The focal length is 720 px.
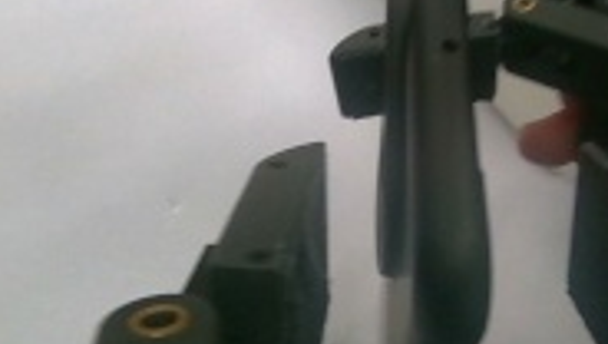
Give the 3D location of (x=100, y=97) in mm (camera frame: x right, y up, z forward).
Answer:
(-80, 29, 297)

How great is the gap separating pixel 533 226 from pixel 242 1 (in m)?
0.177

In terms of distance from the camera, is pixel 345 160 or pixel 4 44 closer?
pixel 4 44

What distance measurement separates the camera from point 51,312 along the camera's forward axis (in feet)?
0.831

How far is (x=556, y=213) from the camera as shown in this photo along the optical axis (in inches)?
13.89

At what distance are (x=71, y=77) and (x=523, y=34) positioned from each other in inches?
7.59

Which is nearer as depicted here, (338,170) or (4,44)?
(4,44)

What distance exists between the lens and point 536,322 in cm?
31.9

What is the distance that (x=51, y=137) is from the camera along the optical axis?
0.283 metres

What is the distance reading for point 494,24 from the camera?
0.568ft

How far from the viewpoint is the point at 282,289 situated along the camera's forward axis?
80 millimetres

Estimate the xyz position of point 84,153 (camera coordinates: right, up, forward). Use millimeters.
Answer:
(-83, 7, 284)

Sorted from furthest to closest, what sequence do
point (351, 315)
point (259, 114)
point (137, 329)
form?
1. point (259, 114)
2. point (351, 315)
3. point (137, 329)

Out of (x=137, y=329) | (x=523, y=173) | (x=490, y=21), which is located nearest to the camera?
(x=137, y=329)

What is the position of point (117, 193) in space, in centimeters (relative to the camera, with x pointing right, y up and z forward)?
(-7.0, -0.8, 28.1)

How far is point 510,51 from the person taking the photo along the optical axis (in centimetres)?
17.3

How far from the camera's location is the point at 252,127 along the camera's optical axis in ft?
1.034

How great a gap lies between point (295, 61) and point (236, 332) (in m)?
0.268

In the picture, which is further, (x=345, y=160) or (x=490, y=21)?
(x=345, y=160)

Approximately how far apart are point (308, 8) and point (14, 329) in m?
0.198

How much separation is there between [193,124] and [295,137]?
4.5cm

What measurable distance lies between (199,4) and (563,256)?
21.0 centimetres

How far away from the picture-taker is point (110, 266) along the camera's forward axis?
0.267 meters
